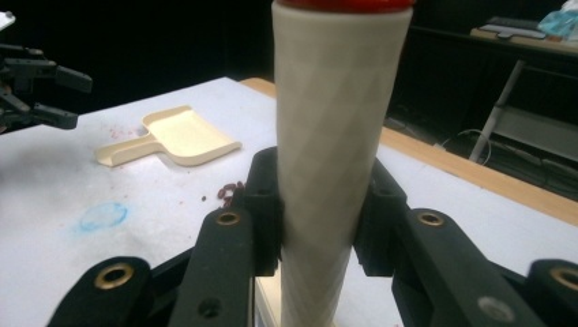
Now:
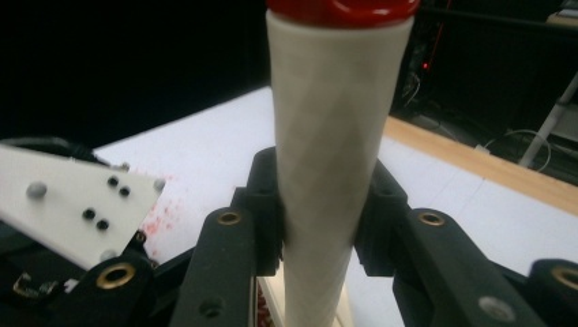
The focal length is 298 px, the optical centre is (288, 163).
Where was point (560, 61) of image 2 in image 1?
[497, 70]
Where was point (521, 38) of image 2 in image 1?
[467, 49]
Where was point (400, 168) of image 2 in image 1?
hidden
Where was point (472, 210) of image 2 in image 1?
hidden
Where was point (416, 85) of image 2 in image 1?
hidden
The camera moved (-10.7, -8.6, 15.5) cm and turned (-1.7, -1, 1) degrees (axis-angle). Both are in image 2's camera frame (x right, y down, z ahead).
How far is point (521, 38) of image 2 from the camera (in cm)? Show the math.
Match in image 1: (467, 49)
Lens distortion: small
Without the rotation = (467, 49) rotated by (1.7, 1, -1) degrees = (474, 34)
Parallax in x = 474 - 521 = -47 px
Pixels from centre = 474 - 288 = 186 px
Depth = (focal length · move right - pixels from centre · move ahead) / parallax = (298 · (-10.7) - 186 · 15.5) / (-47) = (-3188.6 - 2883) / (-47) = -6071.6 / (-47) = 129.2 cm
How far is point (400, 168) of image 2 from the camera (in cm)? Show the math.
Match in image 1: hidden, so can't triangulate
Depth by eye ≈ 37.9 cm
